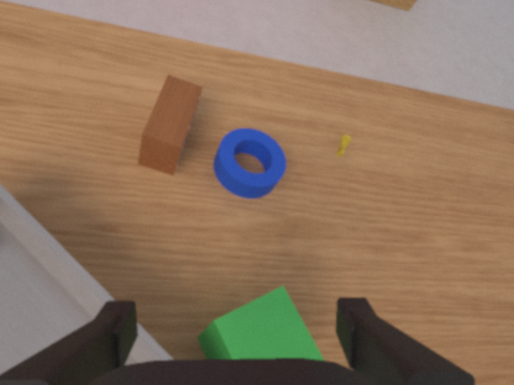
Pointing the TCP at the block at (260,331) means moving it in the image down.
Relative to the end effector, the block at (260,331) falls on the right.
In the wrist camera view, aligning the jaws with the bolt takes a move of 0.095 meters to the right and 0.032 meters up.
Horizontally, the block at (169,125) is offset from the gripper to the left.
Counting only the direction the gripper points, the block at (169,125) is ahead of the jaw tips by 0.165 meters.
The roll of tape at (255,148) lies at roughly 0.332 meters from the camera.
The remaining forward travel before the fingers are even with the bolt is 0.249 meters.
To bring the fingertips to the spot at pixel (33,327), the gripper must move 0.116 meters to the left, 0.054 meters down and 0.084 meters forward.
